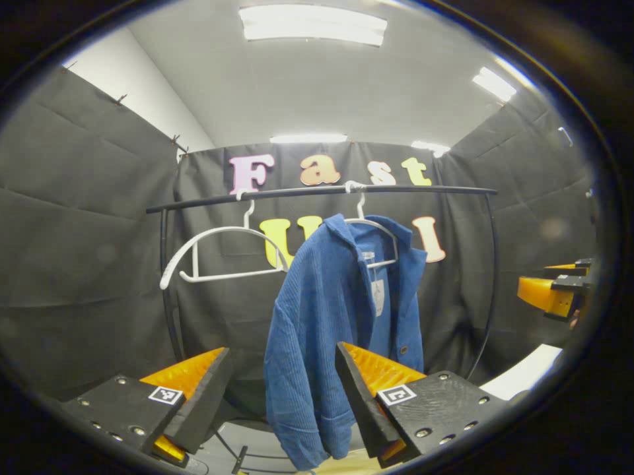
**how far away is the surface at (219, 303) from the camera in this shot
Tell me briefly.**
About 97.2 centimeters from the camera.

**Which is further off, the surface at (387, 173) or the clothes rail located at (325, 190)? Tell me briefly.**
The surface at (387, 173), by depth.

**Give an estimate of the distance between the surface at (219, 303) and the surface at (387, 173). Tell me briefly.**
Best guess: 146.0 centimeters.

**Which one is closer up, the surface at (142, 322) or the surface at (209, 218)? Tell me briefly.**
The surface at (142, 322), I think.

**What is the depth value of the surface at (225, 177)? Tell me briefly.**
Around 122.8 centimeters.

**What's the distance to the surface at (187, 286) from the camera position? Answer in a sentence.**
It's 94.8 centimeters away.

**How much distance separates the camera from the surface at (191, 353)? Answer in a sentence.**
The surface at (191, 353) sits about 86.8 centimeters away.

**Estimate, in the real 3D scene, the distance from the surface at (209, 218) to the surface at (191, 353). Tell me briefly.**
Roughly 92.3 centimeters.

